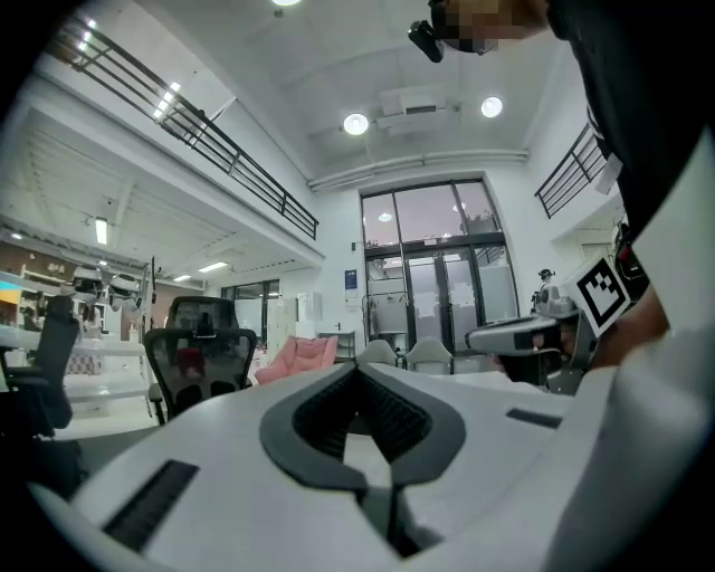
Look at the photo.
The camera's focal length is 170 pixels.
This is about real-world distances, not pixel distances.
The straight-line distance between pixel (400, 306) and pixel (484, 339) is 3678 mm.
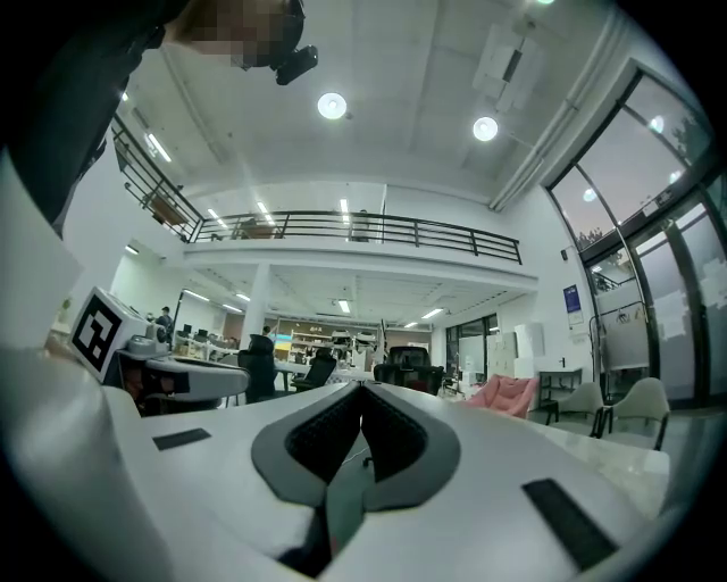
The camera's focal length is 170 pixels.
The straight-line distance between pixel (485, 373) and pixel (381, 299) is 3875 mm.
